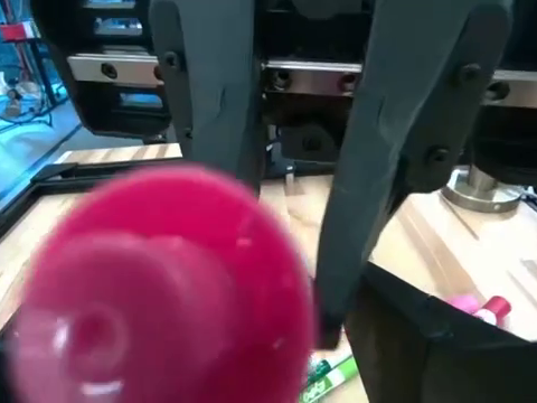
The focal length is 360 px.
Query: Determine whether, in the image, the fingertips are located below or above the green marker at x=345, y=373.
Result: In the image, the fingertips are above the green marker at x=345, y=373.
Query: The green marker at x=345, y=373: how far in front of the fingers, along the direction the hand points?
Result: 132 mm from the fingertips.
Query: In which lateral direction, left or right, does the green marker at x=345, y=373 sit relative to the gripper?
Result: Going by the photo, right.
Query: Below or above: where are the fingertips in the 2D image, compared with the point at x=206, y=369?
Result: In the 2D image, the fingertips are above the point at x=206, y=369.
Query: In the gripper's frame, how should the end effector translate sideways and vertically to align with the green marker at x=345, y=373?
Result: Shift 61 mm right and 172 mm down.
